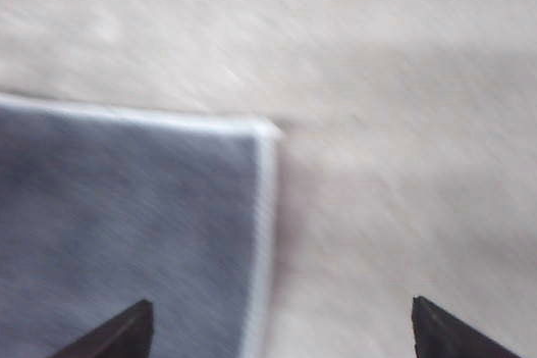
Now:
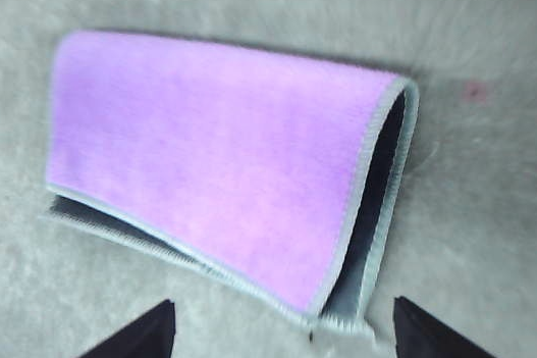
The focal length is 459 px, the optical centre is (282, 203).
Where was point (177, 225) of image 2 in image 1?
out of view
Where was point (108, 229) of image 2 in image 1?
out of view
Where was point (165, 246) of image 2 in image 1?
out of view
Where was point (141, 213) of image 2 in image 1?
out of view
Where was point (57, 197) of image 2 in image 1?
out of view
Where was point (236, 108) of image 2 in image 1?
out of view
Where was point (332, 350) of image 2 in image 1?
out of view
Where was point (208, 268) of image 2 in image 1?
out of view
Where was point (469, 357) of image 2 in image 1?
on the gripper
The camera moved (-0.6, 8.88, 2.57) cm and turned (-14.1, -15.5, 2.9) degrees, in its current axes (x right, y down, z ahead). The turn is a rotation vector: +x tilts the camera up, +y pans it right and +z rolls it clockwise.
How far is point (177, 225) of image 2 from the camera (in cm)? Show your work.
Same point in image 1: out of view, so can't triangulate
Depth by eye: about 26.2 cm
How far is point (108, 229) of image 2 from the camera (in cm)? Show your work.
Same point in image 1: out of view, so can't triangulate
Depth by eye: about 28.9 cm
